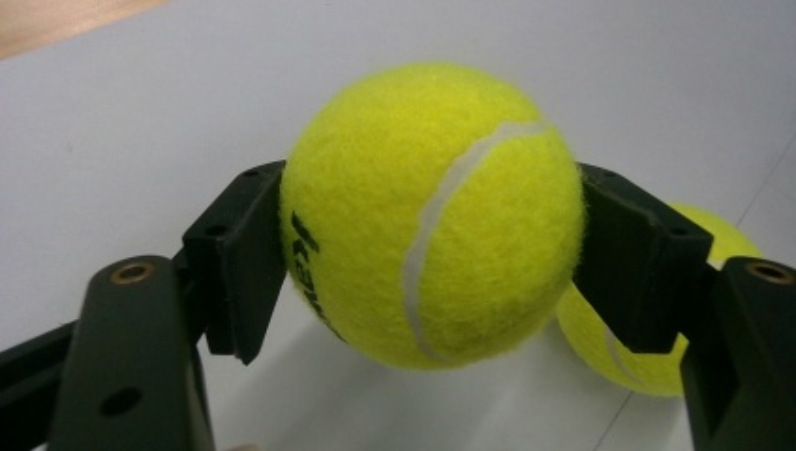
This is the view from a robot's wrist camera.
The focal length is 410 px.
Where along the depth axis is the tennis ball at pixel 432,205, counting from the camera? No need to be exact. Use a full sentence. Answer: Along the camera's viewing axis, the tennis ball at pixel 432,205 is 7 centimetres out.
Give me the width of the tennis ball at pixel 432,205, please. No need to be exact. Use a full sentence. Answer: The tennis ball at pixel 432,205 is roughly 7 centimetres across.
